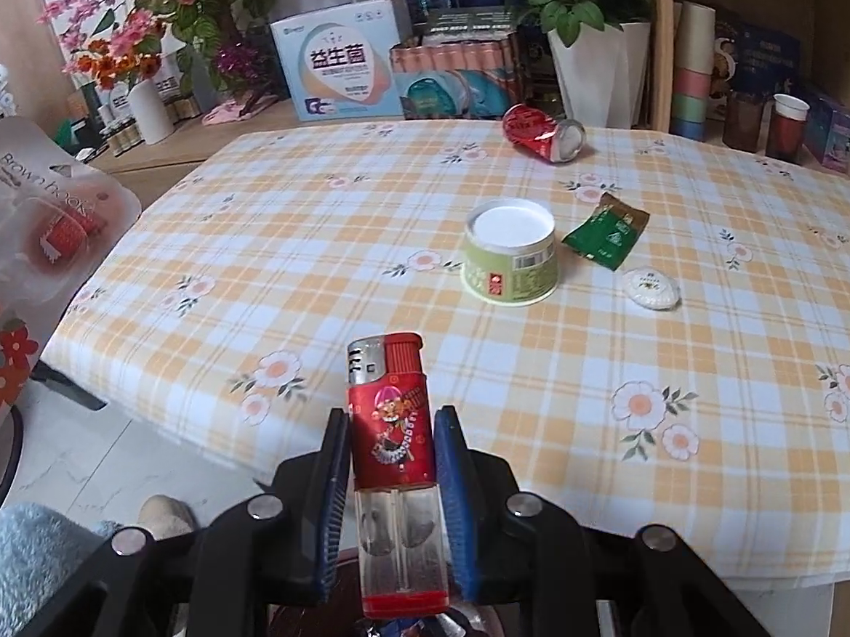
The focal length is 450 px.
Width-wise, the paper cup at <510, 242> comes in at 7 centimetres.
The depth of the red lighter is 12 centimetres.
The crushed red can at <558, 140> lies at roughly 48 centimetres from the camera.
